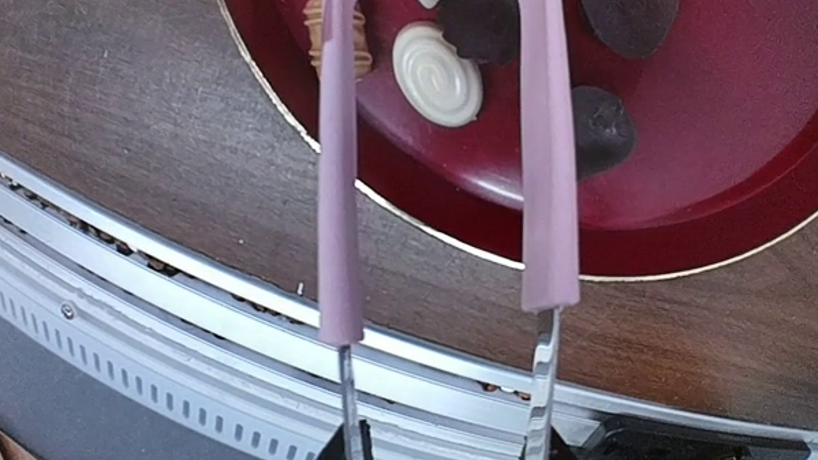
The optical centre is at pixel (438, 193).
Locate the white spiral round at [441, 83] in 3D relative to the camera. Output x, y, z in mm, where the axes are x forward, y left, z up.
(147, -1, 35)

